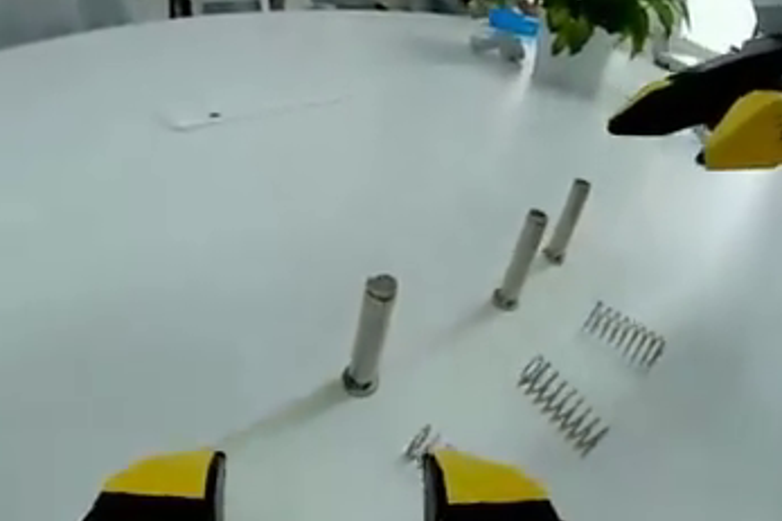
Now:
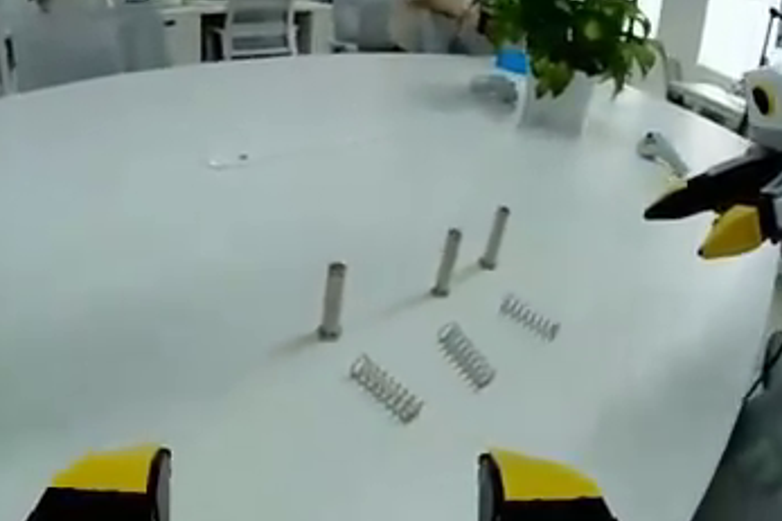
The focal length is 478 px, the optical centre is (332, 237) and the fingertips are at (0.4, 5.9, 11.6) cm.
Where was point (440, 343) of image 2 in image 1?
[523, 386]
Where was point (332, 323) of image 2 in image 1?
[366, 369]
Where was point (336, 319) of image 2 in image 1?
[374, 362]
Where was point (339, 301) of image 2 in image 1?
[380, 338]
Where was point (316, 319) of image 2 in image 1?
[341, 357]
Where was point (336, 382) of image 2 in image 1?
[387, 465]
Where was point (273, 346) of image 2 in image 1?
[283, 404]
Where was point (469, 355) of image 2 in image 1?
[566, 400]
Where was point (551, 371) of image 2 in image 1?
[668, 414]
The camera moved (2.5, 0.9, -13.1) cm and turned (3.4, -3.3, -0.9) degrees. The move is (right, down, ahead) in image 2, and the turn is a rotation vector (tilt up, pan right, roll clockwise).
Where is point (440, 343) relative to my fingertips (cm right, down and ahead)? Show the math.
Match in image 1: (523, 386)
Lens distortion: too large to triangulate
Estimated depth ≈ 32.9 cm
Right of the camera ≈ 7.7 cm
Down from the camera ≈ 7.6 cm
From the fingertips = (right, down, depth) − fingertips = (7.7, 7.6, 32.9) − (0.4, 5.9, 11.6) = (7.3, 1.7, 21.3) cm
Between the fingers? no
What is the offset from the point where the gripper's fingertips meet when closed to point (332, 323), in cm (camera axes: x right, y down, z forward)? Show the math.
Match in image 1: (366, 369)
Lens distortion: small
With the camera's turn undone = (366, 369) rotated by (-3.4, 3.3, 0.9) degrees = (392, 402)
Parallax in y = 402 − 323 = 79 px
Pixels from centre = 402 − 237 = 165 px
Depth = (focal length × move down − pixels from centre × move ahead) ÷ parallax = (478 × 0.9 − 165 × (-13.1)) ÷ 79 = (430.2 − (-2161.5)) ÷ 79 = 2591.7 ÷ 79 = 32.8 cm
Right of the camera = (x − centre x) × depth ÷ focal length = (332 − 332) × 32.8 ÷ 478 = 0.0 cm
Down from the camera = (y − centre y) × depth ÷ focal length = (323 − 237) × 32.8 ÷ 478 = 5.9 cm
From the fingertips = (right, down, depth) − fingertips = (0.0, 5.9, 32.8) − (0.4, 5.9, 11.6) = (-0.4, 0.0, 21.2) cm
Between the fingers? no
